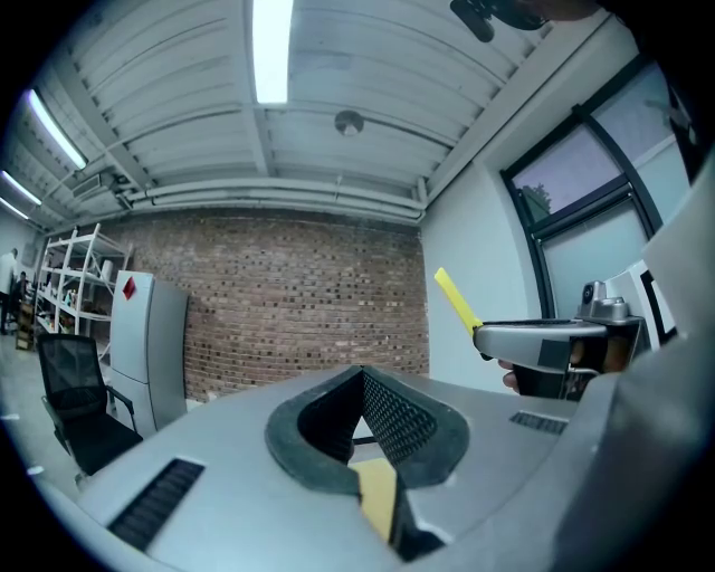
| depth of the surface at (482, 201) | 1152 millimeters |
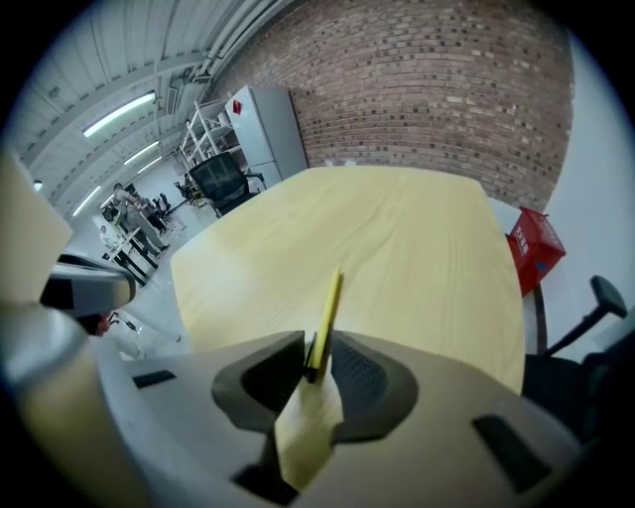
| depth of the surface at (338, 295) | 137 millimeters |
